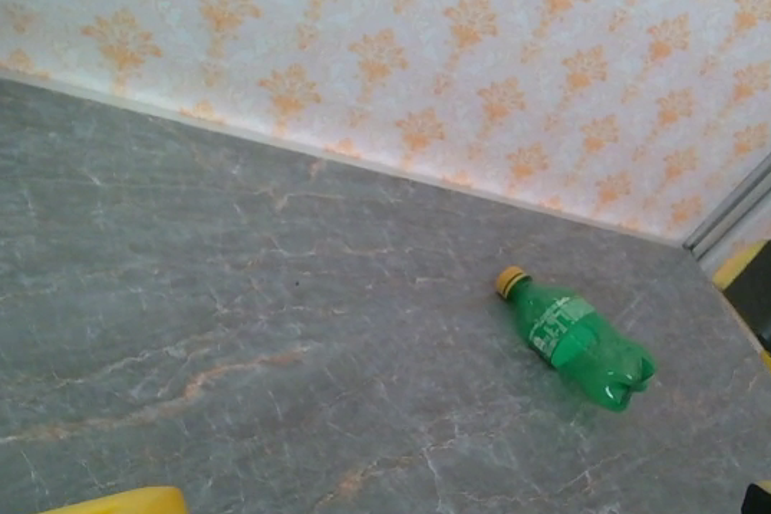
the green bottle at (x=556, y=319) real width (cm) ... 5.9
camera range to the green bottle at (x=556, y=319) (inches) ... 18.8
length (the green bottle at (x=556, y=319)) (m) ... 0.164
